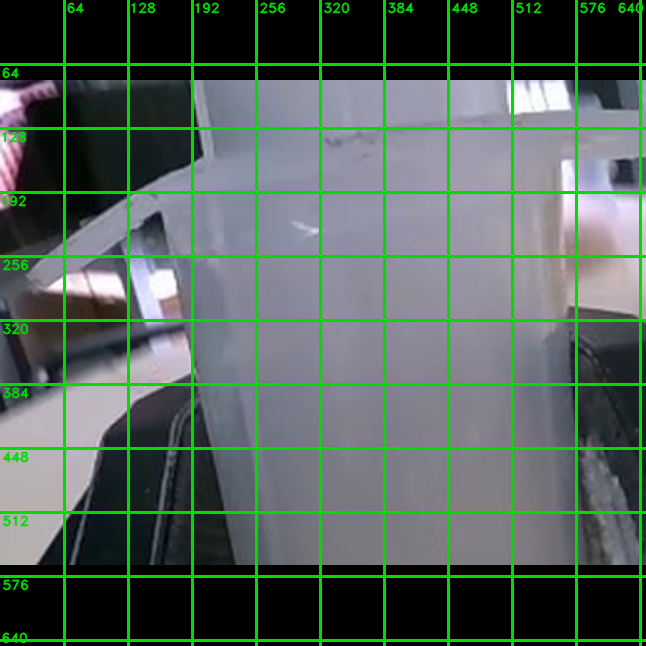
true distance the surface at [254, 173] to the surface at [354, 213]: 0.8 centimetres.
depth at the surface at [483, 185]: 7.5 centimetres.
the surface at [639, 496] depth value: 6.8 centimetres.
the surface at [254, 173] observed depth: 7.5 centimetres.
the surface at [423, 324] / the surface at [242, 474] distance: 2.0 centimetres.
